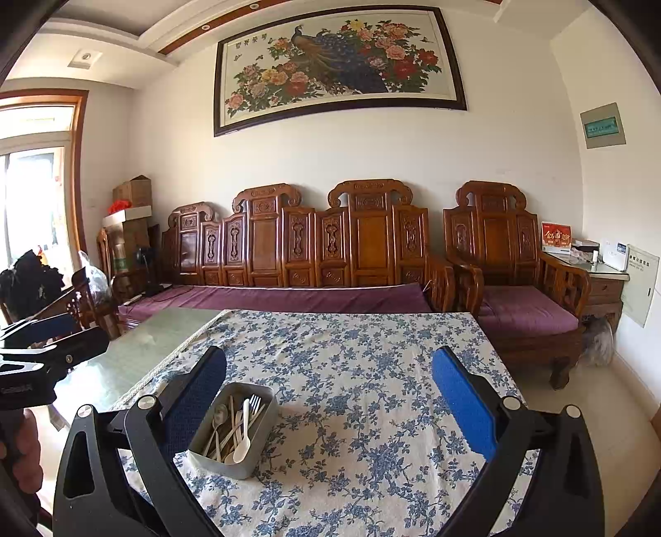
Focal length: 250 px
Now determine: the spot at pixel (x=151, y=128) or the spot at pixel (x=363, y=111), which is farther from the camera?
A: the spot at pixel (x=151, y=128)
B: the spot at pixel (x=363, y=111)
A
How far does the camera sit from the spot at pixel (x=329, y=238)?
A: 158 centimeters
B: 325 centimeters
A
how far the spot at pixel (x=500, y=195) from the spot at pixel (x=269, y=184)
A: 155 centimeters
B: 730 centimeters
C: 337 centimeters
A
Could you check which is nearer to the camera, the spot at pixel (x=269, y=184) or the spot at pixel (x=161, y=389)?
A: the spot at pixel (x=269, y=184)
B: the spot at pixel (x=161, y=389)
B
